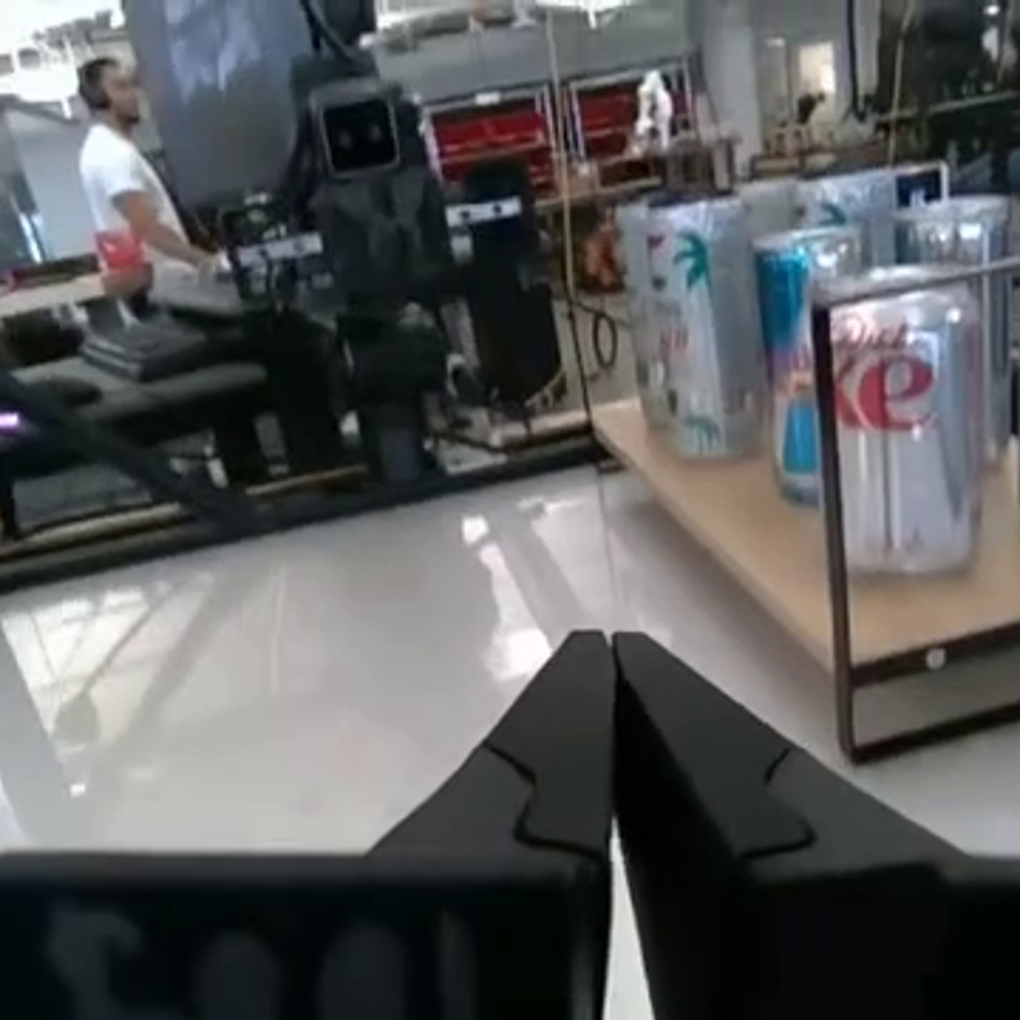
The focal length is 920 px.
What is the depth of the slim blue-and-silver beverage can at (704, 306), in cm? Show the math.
Real span ≈ 15.7 cm
Endpoints: (693, 203), (722, 456)
Span in pixels = √((722 - 693)² + (456 - 203)²) = 255 px
Depth = focal length × real span / span in pixels = 920 × 15.7 / 255 = 56.6 cm
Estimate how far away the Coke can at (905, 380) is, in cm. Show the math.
Real span ≈ 12.6 cm
Endpoints: (898, 267), (919, 572)
Span in pixels = √((919 - 898)² + (572 - 267)²) = 306 px
Depth = focal length × real span / span in pixels = 920 × 12.6 / 306 = 37.9 cm
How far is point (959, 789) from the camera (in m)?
0.344
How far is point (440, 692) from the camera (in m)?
0.476
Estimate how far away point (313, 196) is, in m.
0.538
